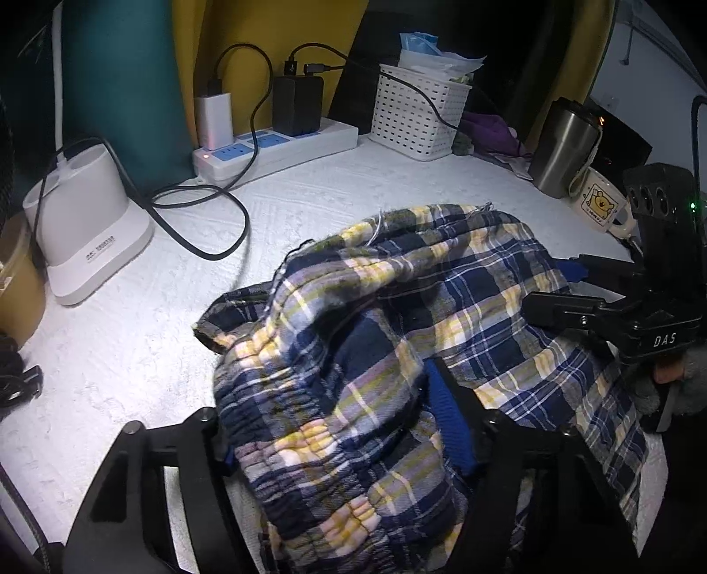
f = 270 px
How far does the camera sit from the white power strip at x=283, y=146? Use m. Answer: 0.228 m
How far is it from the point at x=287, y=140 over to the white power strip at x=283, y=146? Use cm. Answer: 1.4 cm
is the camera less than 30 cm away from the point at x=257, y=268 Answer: Yes
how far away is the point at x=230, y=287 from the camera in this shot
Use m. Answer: 0.151 m
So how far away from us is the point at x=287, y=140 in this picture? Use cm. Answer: 23.5 cm
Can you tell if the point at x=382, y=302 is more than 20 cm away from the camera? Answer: No
